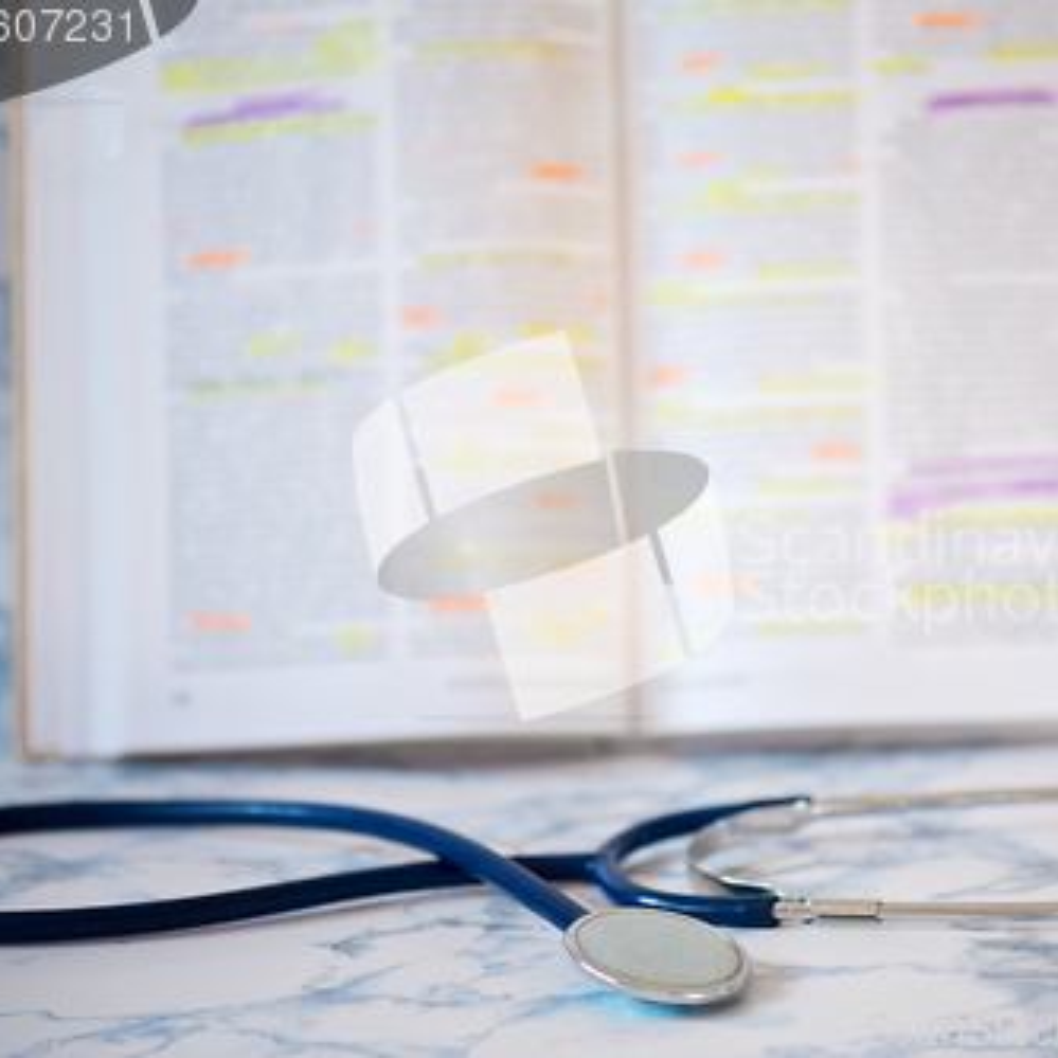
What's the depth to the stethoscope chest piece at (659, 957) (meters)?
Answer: 0.332 m
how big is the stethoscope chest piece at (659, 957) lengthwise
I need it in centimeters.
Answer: 4.0 cm
